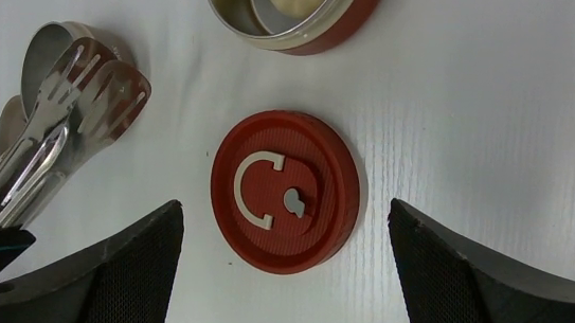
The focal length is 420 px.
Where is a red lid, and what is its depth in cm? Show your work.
Position in the image: (285, 182)
Endpoints: (284, 111), (284, 273)
Span in the image = 273 - 111 = 162 px
Real span ~ 11.2 cm
Depth = focal length * real span / span in the image = 420 * 11.2 / 162 = 29.0 cm
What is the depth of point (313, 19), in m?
0.230
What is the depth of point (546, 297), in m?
0.064
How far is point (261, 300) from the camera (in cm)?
32.2
